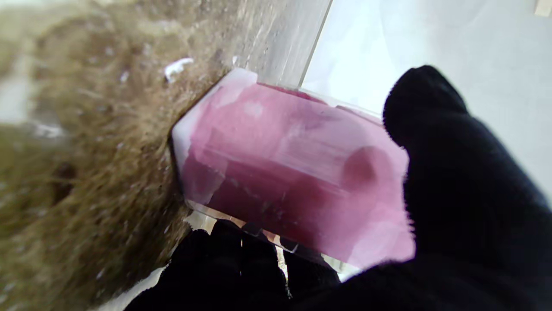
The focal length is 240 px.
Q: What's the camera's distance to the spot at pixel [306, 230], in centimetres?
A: approx. 9.5 centimetres
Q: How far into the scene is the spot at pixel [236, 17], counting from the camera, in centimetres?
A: approx. 10.6 centimetres
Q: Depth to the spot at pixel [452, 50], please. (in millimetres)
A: approx. 506 millimetres
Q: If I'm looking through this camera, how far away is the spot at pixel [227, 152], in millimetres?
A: approx. 86 millimetres
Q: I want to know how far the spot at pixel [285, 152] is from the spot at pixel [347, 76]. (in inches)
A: approx. 20.7 inches
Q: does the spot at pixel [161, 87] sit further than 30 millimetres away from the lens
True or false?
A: true
